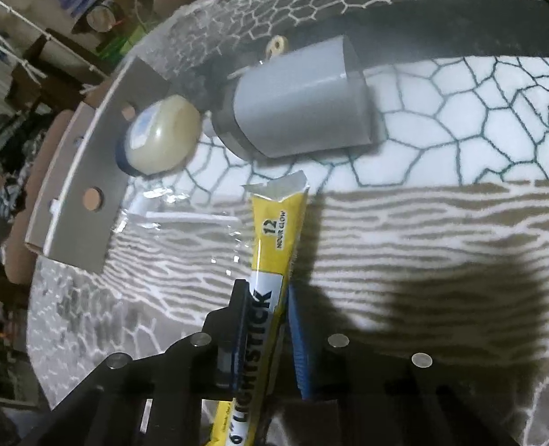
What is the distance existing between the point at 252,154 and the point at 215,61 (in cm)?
18.5

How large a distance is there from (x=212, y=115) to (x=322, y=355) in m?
0.135

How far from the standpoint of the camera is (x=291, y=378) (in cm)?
12.3

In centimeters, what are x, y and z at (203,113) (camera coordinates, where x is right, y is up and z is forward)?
(-6.6, 10.2, 23.7)

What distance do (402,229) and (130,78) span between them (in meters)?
0.316

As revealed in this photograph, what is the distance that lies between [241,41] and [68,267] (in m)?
0.366

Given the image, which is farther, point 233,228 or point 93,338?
point 93,338

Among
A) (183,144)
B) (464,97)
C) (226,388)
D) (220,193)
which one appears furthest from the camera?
(183,144)

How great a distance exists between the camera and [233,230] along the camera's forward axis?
17.2 centimetres

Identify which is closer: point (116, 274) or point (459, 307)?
point (459, 307)

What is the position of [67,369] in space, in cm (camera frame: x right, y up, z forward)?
(-26.0, -18.9, 23.7)

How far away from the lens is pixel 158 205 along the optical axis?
0.734 ft

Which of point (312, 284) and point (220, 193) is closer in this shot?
point (312, 284)

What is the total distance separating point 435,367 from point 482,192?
0.088 m

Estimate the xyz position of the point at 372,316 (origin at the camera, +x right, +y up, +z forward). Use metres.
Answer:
(0.045, -0.043, 0.116)

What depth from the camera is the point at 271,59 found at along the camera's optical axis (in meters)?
0.136

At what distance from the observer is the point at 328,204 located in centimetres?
14.6

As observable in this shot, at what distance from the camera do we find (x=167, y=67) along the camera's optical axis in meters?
0.343

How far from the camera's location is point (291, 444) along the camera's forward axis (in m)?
0.108

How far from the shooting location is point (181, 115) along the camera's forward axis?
205 millimetres

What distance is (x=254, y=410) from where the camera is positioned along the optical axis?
0.109m

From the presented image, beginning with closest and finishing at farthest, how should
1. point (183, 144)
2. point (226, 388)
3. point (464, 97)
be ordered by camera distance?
point (226, 388), point (464, 97), point (183, 144)

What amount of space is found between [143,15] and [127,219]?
4.406ft
